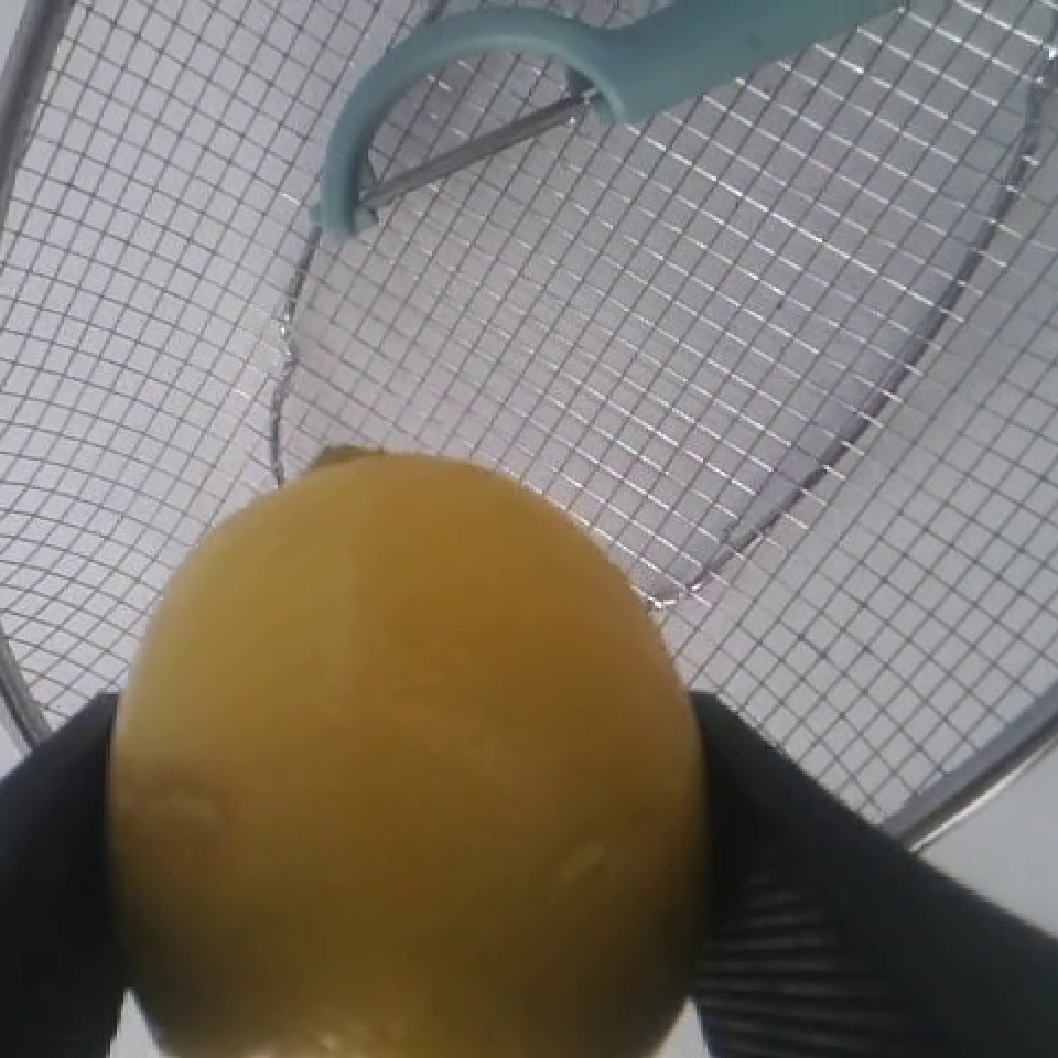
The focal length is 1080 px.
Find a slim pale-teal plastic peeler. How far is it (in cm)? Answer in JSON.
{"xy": [664, 60], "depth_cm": 20.7}
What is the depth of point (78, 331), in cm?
26.3
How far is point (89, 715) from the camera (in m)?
0.108
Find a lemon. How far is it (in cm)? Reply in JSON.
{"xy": [408, 781], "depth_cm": 8.3}
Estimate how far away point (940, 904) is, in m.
0.077
